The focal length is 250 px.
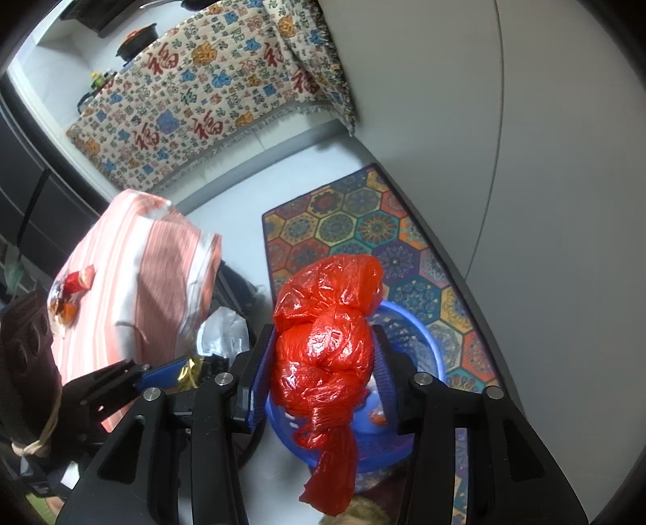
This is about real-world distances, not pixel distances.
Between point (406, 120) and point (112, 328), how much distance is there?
545mm

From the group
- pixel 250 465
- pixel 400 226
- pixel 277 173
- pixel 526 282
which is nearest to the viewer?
pixel 526 282

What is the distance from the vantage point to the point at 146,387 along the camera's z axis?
128 millimetres

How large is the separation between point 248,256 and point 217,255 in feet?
1.568

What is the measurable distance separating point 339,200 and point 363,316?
0.772m

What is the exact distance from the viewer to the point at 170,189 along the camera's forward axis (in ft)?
3.333

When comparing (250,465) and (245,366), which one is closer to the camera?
(245,366)

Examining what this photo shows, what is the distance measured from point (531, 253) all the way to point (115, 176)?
1.395 m

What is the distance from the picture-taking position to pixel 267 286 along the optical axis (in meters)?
0.750

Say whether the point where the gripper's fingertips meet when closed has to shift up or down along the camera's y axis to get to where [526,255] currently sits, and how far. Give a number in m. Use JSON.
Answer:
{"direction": "up", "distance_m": 0.049}

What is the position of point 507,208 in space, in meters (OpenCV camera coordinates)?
(0.223, -0.069, 0.230)

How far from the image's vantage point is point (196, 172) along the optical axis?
39.31 inches

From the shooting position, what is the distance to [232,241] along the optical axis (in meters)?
0.920

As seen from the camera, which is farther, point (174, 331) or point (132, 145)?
point (132, 145)

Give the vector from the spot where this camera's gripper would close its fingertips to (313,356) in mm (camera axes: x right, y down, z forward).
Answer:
(-4, 0, -33)

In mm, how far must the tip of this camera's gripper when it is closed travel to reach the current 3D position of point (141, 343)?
226

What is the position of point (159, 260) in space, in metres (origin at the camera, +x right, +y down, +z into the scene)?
(-0.220, -0.009, 0.290)

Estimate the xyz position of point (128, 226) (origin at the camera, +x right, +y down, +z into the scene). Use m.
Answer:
(-0.298, -0.062, 0.299)

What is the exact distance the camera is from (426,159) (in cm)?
39.5

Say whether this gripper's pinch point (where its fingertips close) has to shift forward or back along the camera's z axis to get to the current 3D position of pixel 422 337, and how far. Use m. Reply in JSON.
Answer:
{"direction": "forward", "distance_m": 0.181}

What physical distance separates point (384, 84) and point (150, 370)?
0.543 meters

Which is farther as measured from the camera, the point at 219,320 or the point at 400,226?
the point at 400,226

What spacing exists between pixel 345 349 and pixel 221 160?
1.132m

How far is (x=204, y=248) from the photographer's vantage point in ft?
1.204

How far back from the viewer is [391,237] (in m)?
0.693

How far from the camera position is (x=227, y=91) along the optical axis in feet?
2.374

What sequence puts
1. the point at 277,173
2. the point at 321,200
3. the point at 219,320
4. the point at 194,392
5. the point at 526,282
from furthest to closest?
the point at 277,173 → the point at 321,200 → the point at 526,282 → the point at 219,320 → the point at 194,392
